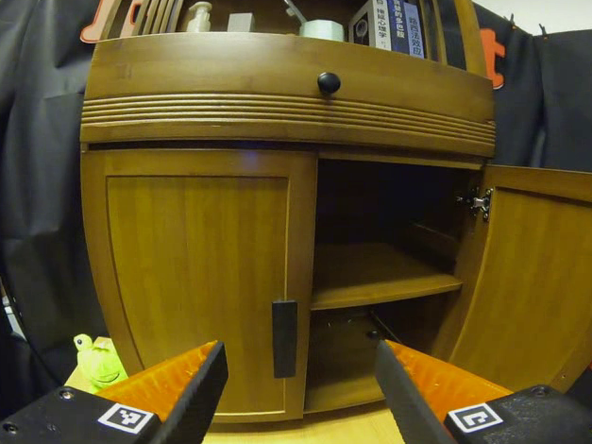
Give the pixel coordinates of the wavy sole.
I can't see the wavy sole here.
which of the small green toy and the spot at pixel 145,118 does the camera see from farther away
The small green toy is farther.
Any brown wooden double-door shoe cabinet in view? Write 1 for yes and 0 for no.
1
